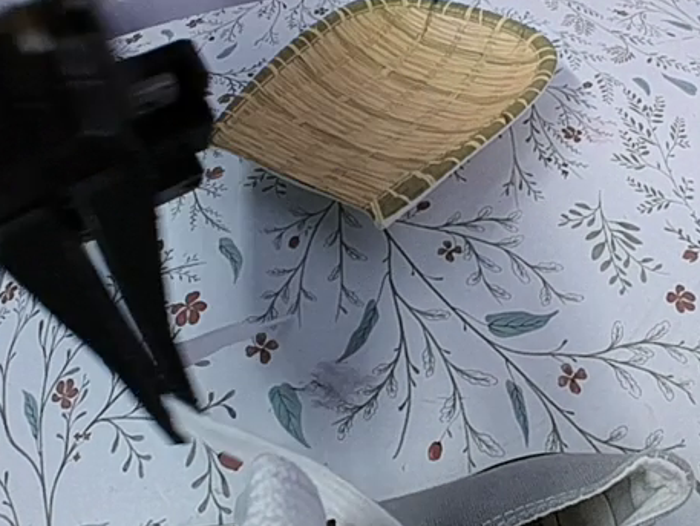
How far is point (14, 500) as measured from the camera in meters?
0.193

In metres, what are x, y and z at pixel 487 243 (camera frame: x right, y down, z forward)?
(0.070, -0.010, 0.260)

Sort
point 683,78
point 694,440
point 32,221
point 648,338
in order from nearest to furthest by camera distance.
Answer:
point 32,221 → point 694,440 → point 648,338 → point 683,78

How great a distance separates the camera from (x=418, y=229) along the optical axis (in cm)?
26.9

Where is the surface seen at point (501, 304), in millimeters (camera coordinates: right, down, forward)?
(71, 19, 238)

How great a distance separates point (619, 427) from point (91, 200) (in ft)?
0.699

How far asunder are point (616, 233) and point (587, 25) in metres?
0.243

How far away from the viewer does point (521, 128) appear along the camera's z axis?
312 mm

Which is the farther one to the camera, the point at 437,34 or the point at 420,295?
the point at 437,34

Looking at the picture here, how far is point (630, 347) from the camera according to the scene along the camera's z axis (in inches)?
8.54

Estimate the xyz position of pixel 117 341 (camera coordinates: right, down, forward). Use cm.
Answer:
(-6.0, 2.0, 12.5)

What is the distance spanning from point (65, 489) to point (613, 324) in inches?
10.44

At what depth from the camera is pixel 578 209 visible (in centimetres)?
26.8

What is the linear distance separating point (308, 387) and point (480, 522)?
0.354ft

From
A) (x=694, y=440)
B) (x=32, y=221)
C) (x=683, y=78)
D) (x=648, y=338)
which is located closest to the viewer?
(x=32, y=221)

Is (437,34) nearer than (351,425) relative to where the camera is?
No

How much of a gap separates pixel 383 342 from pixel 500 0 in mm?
358

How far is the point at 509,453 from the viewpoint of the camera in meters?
0.195

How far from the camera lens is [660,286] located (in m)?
0.234

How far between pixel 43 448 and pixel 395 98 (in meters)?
0.288

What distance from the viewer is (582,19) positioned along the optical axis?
0.401 metres

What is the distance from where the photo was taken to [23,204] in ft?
0.351

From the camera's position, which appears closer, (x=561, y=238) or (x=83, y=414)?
(x=83, y=414)
